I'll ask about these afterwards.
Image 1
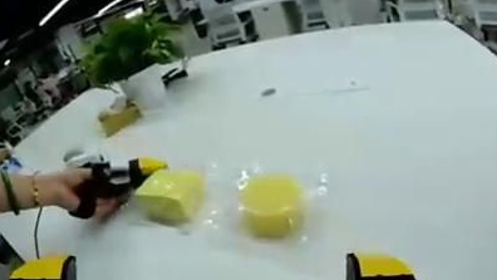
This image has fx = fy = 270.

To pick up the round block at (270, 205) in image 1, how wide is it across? Something like 77 millimetres.
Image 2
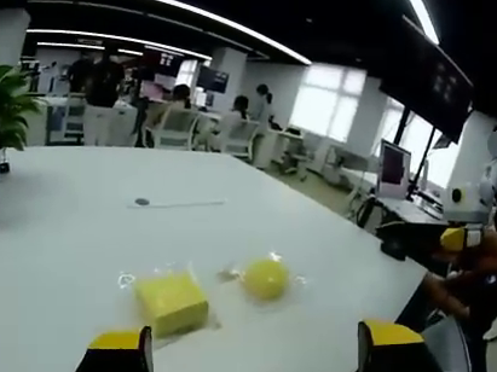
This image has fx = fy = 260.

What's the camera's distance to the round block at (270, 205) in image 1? Estimated at 297 millimetres.
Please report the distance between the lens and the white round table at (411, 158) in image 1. Somewhere near 299 millimetres.
